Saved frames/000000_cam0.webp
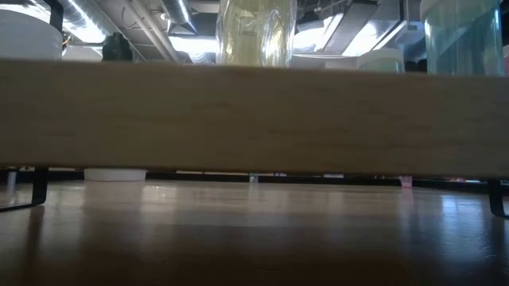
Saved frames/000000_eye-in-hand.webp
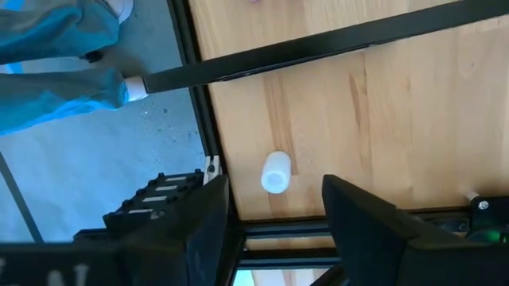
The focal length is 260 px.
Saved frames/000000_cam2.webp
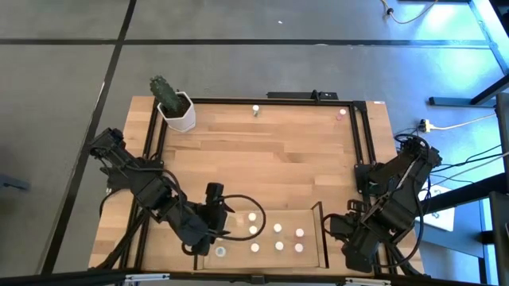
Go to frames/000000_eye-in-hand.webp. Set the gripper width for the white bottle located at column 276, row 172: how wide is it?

~34 mm.

